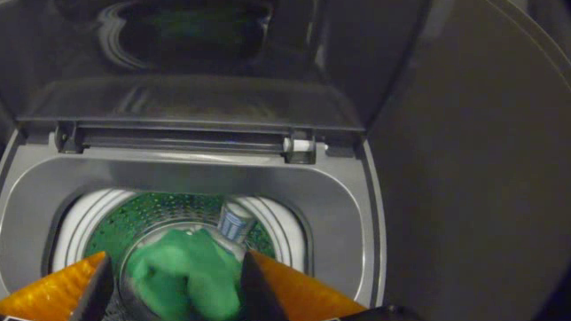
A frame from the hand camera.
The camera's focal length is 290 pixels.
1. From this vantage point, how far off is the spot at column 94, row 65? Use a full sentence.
From the lens, the spot at column 94, row 65 is about 16.9 centimeters away.
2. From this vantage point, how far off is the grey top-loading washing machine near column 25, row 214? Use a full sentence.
From the lens, the grey top-loading washing machine near column 25, row 214 is about 18.4 centimeters away.
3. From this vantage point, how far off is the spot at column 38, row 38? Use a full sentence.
From the lens, the spot at column 38, row 38 is about 12.8 centimeters away.
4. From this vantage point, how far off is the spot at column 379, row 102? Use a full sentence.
From the lens, the spot at column 379, row 102 is about 24.1 centimeters away.
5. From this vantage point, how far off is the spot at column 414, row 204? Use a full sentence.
From the lens, the spot at column 414, row 204 is about 23.9 centimeters away.
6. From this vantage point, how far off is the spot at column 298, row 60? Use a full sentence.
From the lens, the spot at column 298, row 60 is about 20.3 centimeters away.
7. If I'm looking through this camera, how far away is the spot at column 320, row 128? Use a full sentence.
The spot at column 320, row 128 lies at roughly 26.4 centimeters from the camera.
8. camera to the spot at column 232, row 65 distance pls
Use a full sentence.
From where the picture was taken, the spot at column 232, row 65 is about 19.9 centimeters away.
